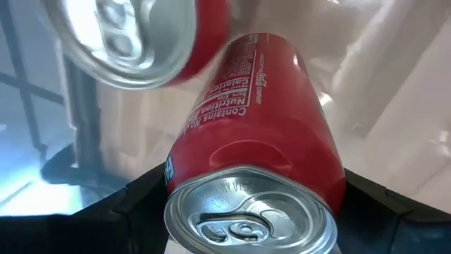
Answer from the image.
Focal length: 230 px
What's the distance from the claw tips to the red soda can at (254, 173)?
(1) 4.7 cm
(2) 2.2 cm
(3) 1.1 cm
1
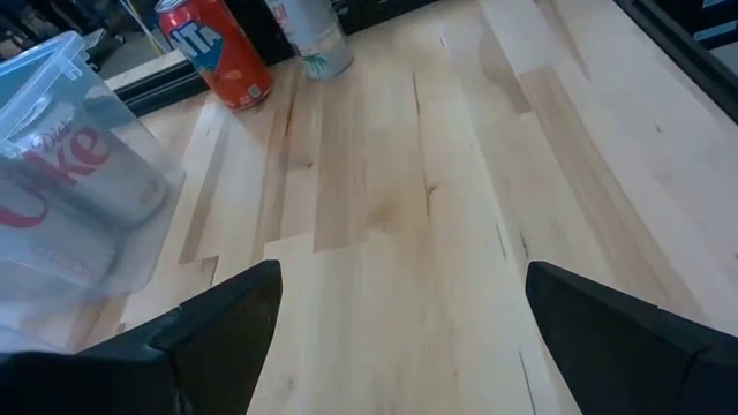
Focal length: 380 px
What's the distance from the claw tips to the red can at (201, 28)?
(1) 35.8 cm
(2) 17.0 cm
1
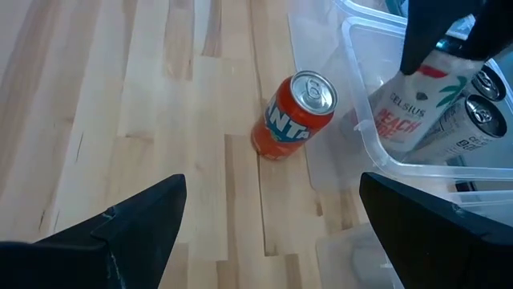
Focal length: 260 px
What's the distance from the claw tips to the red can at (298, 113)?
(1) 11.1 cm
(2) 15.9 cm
2
